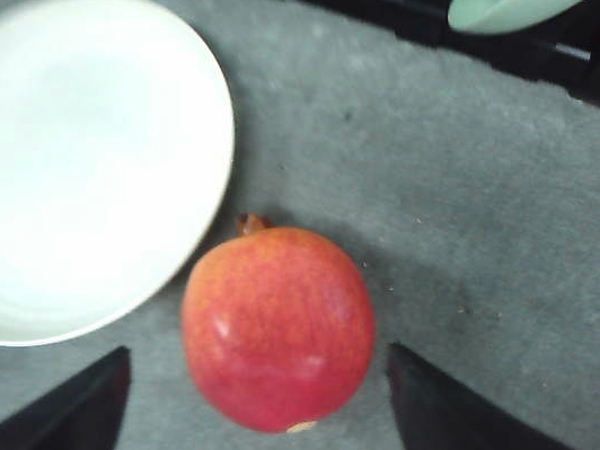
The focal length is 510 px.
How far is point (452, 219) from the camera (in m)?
0.240
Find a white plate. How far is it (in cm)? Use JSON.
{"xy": [64, 144], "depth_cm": 29.4}
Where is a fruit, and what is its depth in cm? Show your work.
Pixel: (278, 317)
Endpoints: (248, 426), (305, 230)
Size in pixels = √((305 - 248)² + (426 - 230)²) = 204 px
Real size ≈ 7.4 cm
Distance = focal length · real size / size in pixels = 510 · 7.4 / 204 = 18.5 cm
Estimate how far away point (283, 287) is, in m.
0.174
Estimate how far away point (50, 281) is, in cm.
27.2
